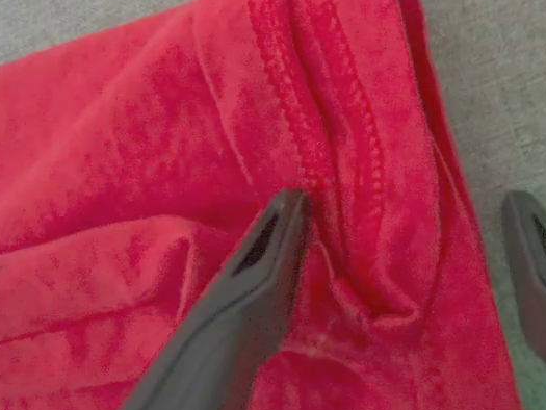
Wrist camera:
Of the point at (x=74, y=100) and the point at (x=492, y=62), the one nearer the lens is the point at (x=492, y=62).
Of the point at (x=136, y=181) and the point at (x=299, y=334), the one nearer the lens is the point at (x=299, y=334).
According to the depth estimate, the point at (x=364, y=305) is 10.5 cm from the camera.
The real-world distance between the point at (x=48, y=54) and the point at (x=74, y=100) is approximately 1.7 cm.
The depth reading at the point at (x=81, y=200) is 13.7 cm.
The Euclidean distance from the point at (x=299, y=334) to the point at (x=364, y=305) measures 1.5 cm.
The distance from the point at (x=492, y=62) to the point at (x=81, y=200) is 10.0 cm.
